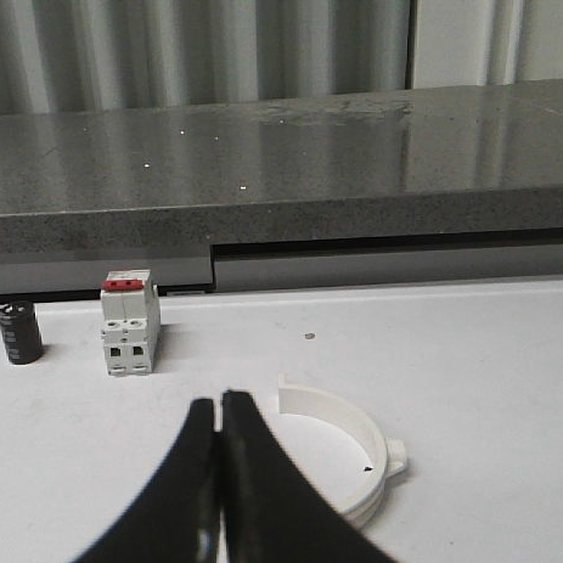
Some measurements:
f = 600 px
length estimate for the black cylinder at (16, 316) (centimetres) = 5.3
the black cylinder at (16, 316) measured width (centimetres) = 2.8
lens-to-black cylinder at (16, 316) distance (centimetres) = 48.8
